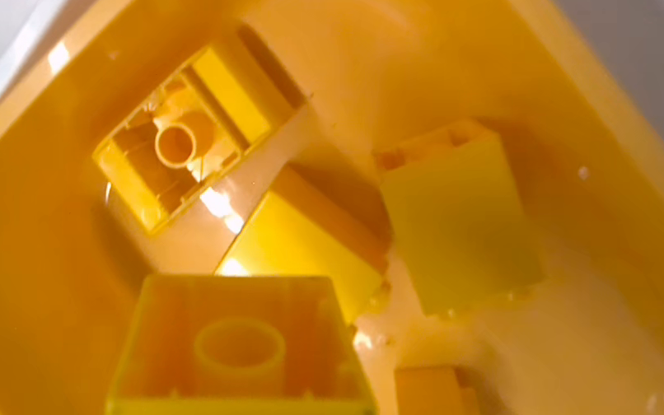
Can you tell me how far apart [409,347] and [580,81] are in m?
0.111

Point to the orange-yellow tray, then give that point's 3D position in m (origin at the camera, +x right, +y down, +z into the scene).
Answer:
(4,318), at (-0.094, 0.030, 0.149)

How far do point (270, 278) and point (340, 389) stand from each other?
0.081ft

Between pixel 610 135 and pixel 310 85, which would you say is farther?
pixel 310 85

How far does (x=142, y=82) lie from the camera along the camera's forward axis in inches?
6.19

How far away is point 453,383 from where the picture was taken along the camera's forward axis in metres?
0.188

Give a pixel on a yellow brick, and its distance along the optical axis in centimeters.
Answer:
(235, 377), 6.9 centimeters

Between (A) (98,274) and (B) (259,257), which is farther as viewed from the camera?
(A) (98,274)

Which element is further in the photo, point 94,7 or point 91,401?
point 91,401

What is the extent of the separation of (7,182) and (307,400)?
0.115 m

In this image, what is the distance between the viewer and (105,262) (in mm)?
189

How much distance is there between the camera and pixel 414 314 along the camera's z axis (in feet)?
0.641

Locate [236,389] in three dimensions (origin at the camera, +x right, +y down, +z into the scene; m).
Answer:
(-0.012, 0.020, 0.068)

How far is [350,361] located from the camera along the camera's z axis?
0.075 m

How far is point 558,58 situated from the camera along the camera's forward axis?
0.109m

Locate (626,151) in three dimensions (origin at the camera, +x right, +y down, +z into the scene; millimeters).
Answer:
(54, -11, 115)

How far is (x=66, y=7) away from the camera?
0.112m

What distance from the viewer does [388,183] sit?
15.1 cm
